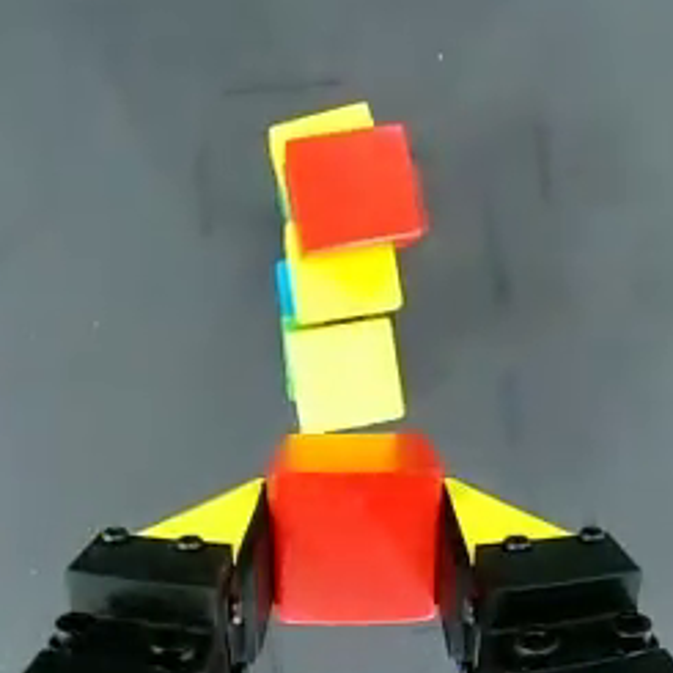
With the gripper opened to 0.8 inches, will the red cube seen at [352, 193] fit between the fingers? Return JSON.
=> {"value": false}
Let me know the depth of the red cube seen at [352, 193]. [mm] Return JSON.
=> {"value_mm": 140}
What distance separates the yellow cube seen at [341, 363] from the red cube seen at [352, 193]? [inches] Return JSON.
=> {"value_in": 2.0}
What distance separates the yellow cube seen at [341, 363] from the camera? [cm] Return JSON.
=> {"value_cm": 16.4}
